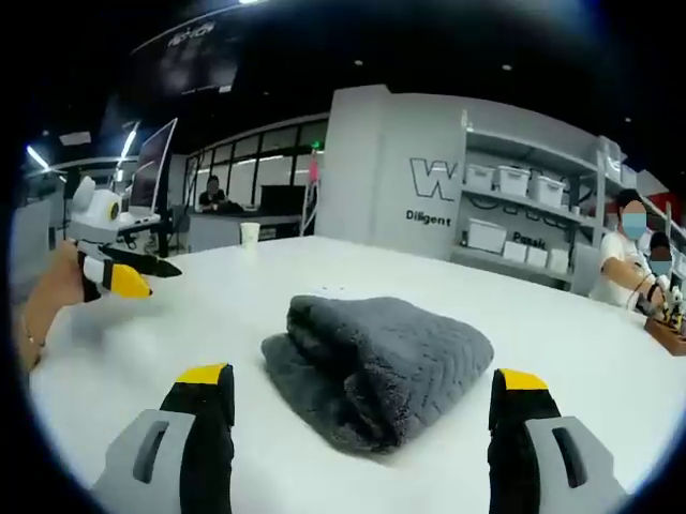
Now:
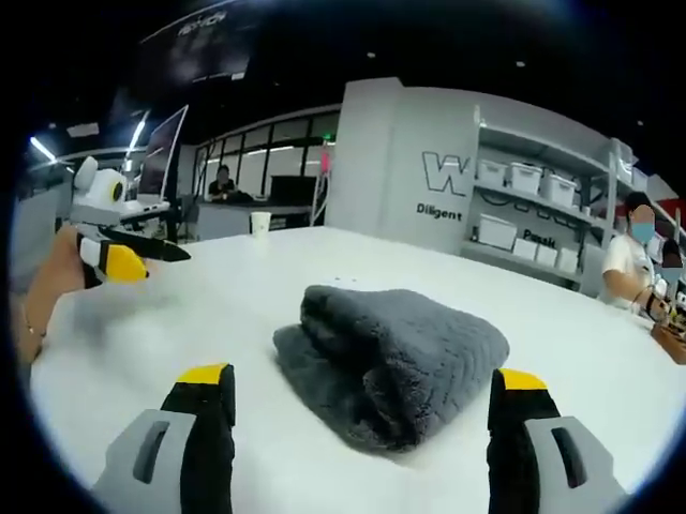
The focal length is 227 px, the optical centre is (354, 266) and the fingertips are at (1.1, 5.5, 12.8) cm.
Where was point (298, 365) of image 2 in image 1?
[285, 372]
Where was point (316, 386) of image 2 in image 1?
[302, 391]
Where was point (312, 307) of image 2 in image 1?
[297, 317]
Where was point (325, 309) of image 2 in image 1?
[309, 318]
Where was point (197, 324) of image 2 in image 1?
[190, 334]
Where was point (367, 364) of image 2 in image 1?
[349, 369]
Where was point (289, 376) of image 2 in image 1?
[277, 382]
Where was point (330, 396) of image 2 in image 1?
[315, 401]
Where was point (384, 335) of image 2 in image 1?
[362, 342]
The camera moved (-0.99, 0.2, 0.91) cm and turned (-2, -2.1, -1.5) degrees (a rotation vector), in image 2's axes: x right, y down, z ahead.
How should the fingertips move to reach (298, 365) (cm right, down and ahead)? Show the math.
Match in image 1: (285, 372)
Lens distortion: too large to triangulate
Depth by eye: about 18.5 cm
Right of the camera: about -5.0 cm
Down from the camera: about 8.9 cm
Offset = (right, down, depth) - fingertips = (-5.0, 8.9, 18.5) - (1.1, 5.5, 12.8) = (-6.1, 3.4, 5.7) cm
Between the fingers? no
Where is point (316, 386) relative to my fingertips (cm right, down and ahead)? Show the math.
Match in image 1: (302, 391)
Lens distortion: too large to triangulate
Depth by eye: about 16.8 cm
Right of the camera: about -3.1 cm
Down from the camera: about 9.9 cm
Offset = (right, down, depth) - fingertips = (-3.1, 9.9, 16.8) - (1.1, 5.5, 12.8) = (-4.2, 4.4, 4.0) cm
Between the fingers? no
